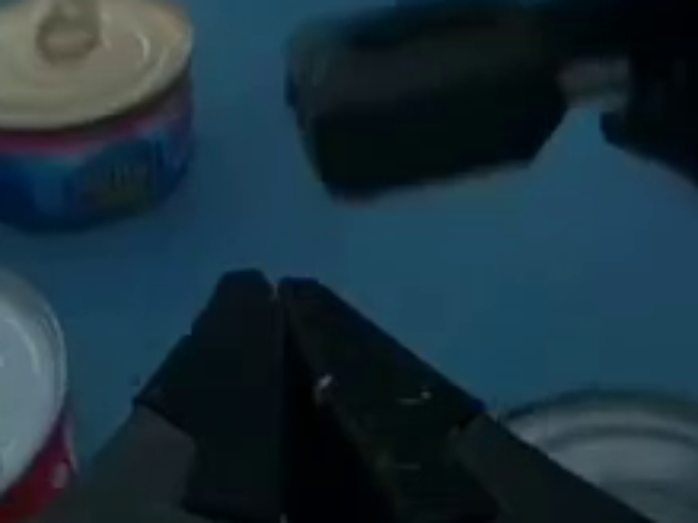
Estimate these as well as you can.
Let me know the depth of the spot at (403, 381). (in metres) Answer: 0.083 m, roughly.
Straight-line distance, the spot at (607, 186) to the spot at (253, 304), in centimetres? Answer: It's about 24.7 cm.
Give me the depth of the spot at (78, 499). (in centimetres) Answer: 6.2 cm or so.
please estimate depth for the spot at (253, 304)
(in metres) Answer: The depth is 0.099 m.
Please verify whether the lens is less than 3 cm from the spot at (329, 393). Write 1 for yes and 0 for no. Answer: 0
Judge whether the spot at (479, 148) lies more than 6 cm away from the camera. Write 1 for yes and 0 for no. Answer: 1
